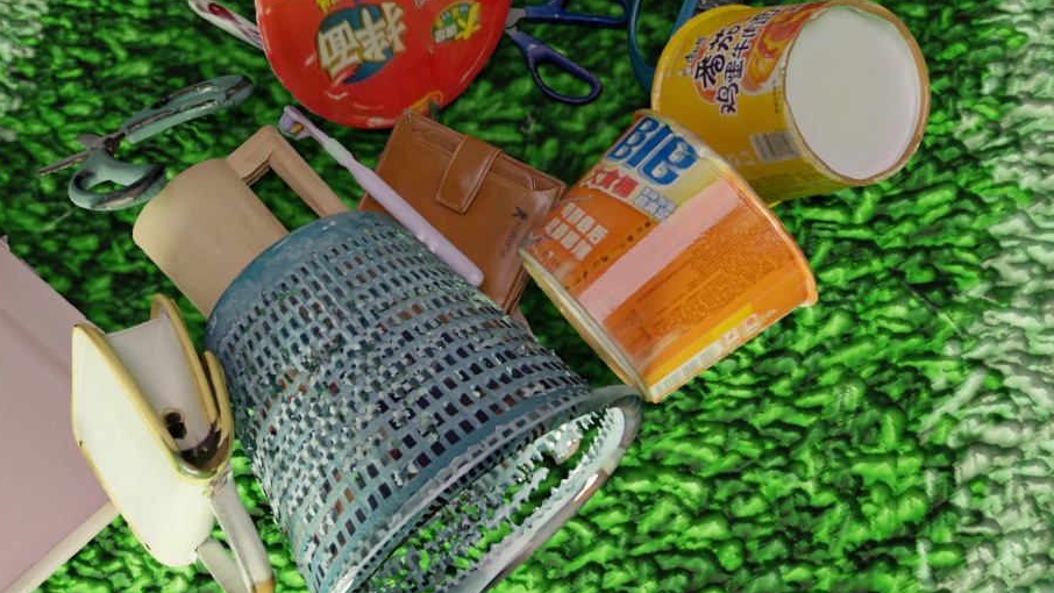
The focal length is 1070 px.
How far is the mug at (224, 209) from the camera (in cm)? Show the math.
Edge pixels: (160, 269), (305, 160)
Actual size parallel to the image plane: about 12.3 cm
Size in the image = sqrt((305 - 160)^2 + (269 - 160)^2) = 181 px
Depth = focal length * actual size / size in the image = 1070 * 12.3 / 181 = 72.7 cm
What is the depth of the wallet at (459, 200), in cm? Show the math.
Edge pixels: (384, 145), (538, 225)
Actual size parallel to the image plane: about 11.6 cm
Size in the image = sqrt((538 - 384)^2 + (225 - 145)^2) = 174 px
Depth = focal length * actual size / size in the image = 1070 * 11.6 / 174 = 71.3 cm
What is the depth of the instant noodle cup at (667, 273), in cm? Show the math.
Edge pixels: (640, 109), (809, 305)
Actual size parallel to the image plane: about 15.2 cm
Size in the image = sqrt((809 - 640)^2 + (305 - 109)^2) = 259 px
Depth = focal length * actual size / size in the image = 1070 * 15.2 / 259 = 62.8 cm
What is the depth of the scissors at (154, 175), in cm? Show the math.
Edge pixels: (37, 176), (251, 81)
Actual size parallel to the image plane: about 16.1 cm
Size in the image = sqrt((251 - 37)^2 + (176 - 81)^2) = 234 px
Depth = focal length * actual size / size in the image = 1070 * 16.1 / 234 = 73.6 cm
